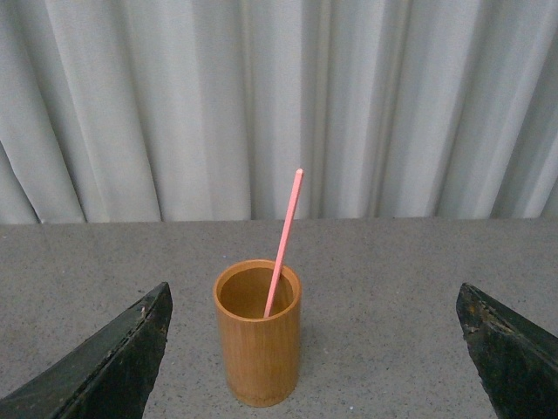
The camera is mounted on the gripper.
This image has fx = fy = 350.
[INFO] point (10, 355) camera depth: 15.9 inches
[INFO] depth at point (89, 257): 21.9 inches
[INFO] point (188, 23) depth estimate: 18.8 inches
